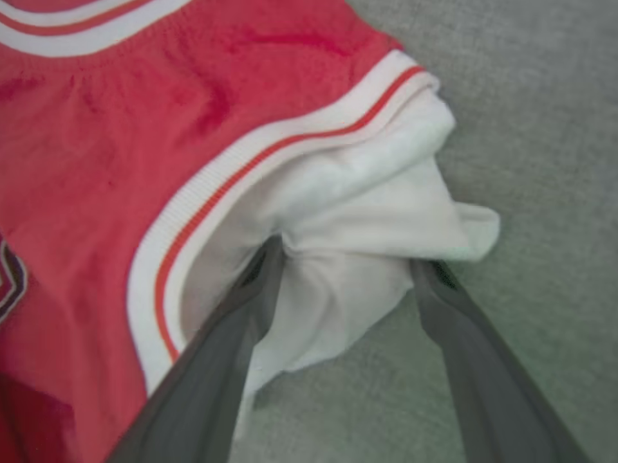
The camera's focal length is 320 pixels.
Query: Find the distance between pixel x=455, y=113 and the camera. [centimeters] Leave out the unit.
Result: 9.2
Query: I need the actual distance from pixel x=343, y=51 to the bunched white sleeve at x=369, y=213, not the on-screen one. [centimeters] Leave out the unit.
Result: 5.1
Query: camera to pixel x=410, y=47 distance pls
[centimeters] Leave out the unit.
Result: 9.5
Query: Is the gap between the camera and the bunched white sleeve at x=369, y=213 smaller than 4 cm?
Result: no
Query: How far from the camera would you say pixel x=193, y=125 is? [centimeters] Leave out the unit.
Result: 10.4
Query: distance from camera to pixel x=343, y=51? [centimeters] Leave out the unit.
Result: 9.5
